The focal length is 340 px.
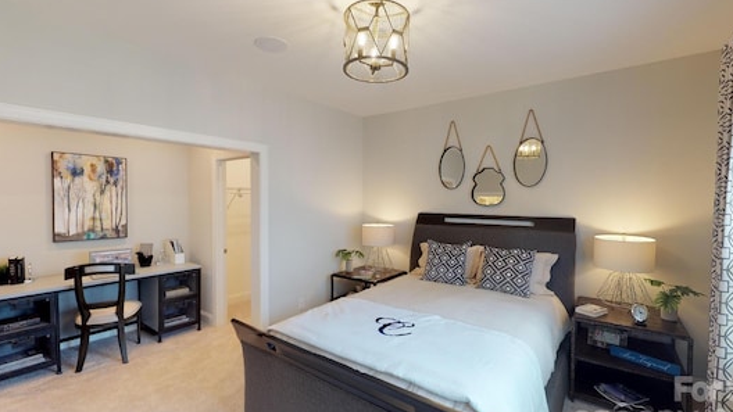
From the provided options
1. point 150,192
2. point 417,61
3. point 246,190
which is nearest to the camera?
point 417,61

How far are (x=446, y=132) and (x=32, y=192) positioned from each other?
413 centimetres

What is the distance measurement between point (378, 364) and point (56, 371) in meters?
3.05

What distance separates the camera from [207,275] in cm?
413

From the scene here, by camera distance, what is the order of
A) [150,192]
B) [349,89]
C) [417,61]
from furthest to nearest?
[150,192] → [349,89] → [417,61]

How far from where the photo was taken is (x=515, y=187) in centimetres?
342

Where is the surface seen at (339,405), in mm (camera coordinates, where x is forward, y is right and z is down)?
(1670, -129, 971)

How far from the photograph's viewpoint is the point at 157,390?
2.71m

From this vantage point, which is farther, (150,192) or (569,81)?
(150,192)

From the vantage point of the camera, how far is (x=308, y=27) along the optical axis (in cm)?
222

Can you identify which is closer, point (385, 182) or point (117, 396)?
point (117, 396)

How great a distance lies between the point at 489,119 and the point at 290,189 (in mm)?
2206

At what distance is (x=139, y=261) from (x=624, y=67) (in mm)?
5053

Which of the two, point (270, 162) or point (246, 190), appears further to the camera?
point (246, 190)

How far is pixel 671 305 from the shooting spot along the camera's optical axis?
2370mm

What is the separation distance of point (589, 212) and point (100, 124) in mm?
3896

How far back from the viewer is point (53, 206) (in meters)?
3.41

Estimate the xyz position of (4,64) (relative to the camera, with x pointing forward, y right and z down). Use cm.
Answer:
(204, -209, -82)

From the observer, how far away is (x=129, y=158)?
3913 mm

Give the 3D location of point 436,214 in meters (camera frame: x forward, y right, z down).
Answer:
(3.93, 0.81, 0.10)

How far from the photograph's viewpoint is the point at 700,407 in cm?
244

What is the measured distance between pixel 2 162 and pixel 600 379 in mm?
5387

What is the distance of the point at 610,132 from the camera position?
292 centimetres
